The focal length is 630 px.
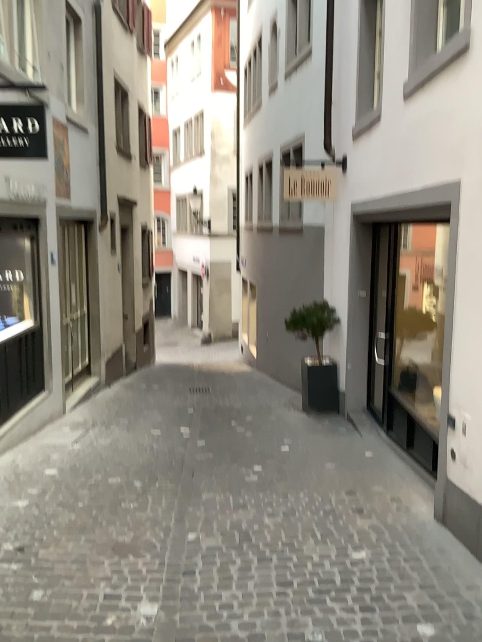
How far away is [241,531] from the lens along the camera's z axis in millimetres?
4059

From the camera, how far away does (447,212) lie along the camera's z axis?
4.04m

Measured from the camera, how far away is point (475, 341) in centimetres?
361

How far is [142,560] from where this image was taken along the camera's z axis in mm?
3653

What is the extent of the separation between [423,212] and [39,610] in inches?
135

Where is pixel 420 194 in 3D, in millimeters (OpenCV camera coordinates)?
(1270, -896, 4394)

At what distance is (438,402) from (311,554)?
1345 mm

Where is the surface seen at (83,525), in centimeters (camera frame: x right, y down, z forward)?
(-103, 134, 415)

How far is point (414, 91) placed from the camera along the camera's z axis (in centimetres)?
454

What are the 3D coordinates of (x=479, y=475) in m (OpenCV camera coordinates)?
(1.36, 0.88, 3.56)

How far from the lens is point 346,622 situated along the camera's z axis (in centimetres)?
294

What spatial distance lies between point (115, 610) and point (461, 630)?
163cm

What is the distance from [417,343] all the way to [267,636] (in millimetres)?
2553

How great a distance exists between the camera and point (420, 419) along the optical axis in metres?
4.74

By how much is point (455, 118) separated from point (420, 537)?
8.53ft

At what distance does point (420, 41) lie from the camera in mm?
4471

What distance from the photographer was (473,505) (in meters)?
3.60

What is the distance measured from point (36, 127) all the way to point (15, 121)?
0.46 feet
